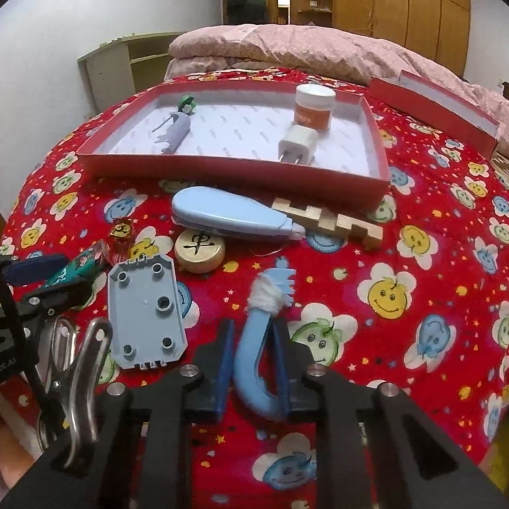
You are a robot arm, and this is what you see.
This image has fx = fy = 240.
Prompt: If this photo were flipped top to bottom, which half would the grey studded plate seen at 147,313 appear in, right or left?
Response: left

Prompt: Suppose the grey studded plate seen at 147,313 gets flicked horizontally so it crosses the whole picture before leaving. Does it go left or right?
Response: right

